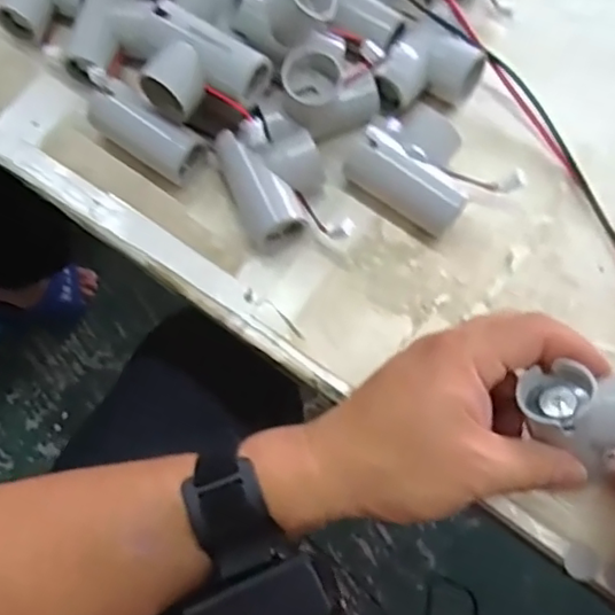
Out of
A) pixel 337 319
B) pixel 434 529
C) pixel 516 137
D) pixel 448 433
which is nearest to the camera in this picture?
pixel 448 433

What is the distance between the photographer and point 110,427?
0.544 metres

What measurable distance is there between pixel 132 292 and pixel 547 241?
0.943 metres

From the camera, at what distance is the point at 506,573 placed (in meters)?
1.027

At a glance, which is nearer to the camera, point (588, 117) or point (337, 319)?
point (337, 319)

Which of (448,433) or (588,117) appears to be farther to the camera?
(588,117)

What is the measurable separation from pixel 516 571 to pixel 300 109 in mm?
869

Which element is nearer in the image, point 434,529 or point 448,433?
point 448,433

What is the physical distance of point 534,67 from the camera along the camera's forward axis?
0.476m

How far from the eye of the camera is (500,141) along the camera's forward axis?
0.445 meters

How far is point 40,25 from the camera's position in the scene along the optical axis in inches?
18.17

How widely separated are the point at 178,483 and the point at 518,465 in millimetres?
157

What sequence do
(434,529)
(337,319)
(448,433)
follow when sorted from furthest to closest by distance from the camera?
(434,529) > (337,319) > (448,433)

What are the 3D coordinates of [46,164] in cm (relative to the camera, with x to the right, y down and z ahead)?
(-17.5, -9.4, 44.8)

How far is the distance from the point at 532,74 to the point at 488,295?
0.554 ft

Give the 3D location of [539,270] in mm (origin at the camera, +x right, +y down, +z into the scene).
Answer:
(140, -22, 416)

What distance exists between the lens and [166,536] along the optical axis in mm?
298

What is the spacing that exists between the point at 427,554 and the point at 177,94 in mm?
873

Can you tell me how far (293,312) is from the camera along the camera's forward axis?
0.403 metres

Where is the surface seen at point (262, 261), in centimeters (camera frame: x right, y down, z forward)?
(-2.8, -2.8, 41.2)

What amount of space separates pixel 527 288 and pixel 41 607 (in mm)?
317

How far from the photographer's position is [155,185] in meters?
0.432

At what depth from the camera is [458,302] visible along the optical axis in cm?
40.8
